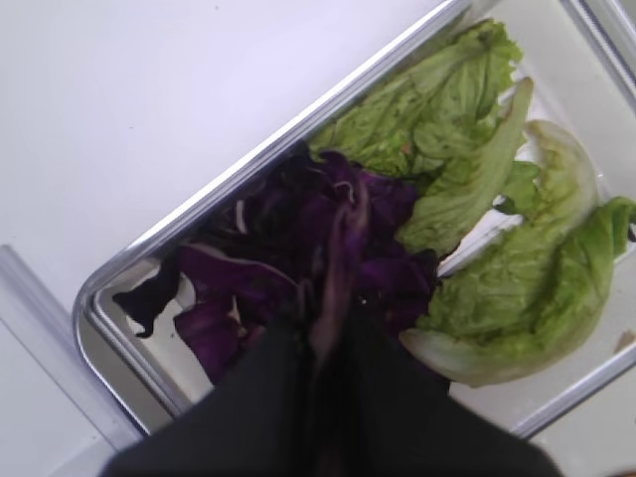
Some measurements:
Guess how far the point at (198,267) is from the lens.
~193 millimeters.
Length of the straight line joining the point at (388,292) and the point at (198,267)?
~78 millimeters.
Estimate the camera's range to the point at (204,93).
~206 millimeters.
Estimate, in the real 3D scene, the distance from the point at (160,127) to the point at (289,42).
~66 millimeters.
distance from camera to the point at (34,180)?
~212 millimeters.
